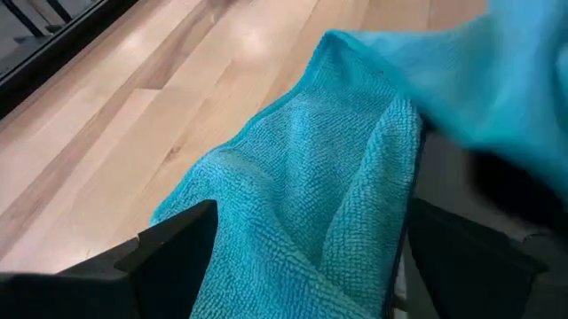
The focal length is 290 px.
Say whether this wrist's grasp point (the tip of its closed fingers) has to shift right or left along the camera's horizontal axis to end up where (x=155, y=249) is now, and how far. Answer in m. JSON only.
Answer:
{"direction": "left", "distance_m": 0.041}

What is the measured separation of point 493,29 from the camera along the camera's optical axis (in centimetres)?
14.4

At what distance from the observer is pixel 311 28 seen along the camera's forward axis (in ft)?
0.78

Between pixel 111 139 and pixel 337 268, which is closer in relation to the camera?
pixel 337 268

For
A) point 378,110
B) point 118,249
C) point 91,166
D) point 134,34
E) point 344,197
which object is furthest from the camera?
point 134,34

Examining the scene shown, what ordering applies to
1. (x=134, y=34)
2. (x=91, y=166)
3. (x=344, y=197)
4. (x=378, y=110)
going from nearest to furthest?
(x=344, y=197)
(x=378, y=110)
(x=91, y=166)
(x=134, y=34)

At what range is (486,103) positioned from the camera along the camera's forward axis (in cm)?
12.9

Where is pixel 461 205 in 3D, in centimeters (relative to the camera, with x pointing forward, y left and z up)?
(12.2, -7.5, -1.8)

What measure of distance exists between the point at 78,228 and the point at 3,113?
188 millimetres

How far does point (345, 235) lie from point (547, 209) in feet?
0.26

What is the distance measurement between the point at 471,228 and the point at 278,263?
0.208ft

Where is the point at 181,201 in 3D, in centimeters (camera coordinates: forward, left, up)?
(14.2, 5.2, -2.0)

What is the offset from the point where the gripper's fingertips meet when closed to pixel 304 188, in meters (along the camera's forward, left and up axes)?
(0.022, 0.002, 0.007)

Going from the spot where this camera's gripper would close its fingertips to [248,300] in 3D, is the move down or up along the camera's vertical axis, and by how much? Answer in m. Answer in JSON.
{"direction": "down", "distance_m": 0.034}

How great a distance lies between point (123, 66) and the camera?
0.887 ft

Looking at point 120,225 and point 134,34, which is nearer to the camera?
point 120,225

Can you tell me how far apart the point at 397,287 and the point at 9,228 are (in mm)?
223

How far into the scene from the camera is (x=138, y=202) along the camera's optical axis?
0.17 meters

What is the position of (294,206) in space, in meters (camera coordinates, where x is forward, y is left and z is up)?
(0.127, -0.003, -0.019)

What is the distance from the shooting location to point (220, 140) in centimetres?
18.2

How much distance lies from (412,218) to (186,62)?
0.22 metres

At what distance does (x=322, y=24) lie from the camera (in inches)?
9.38

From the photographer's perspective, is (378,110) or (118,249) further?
(378,110)

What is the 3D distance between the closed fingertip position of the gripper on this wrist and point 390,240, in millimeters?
32

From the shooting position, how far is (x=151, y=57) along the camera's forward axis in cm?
26.9

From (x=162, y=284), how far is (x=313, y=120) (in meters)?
0.11

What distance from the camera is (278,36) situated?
0.24 meters
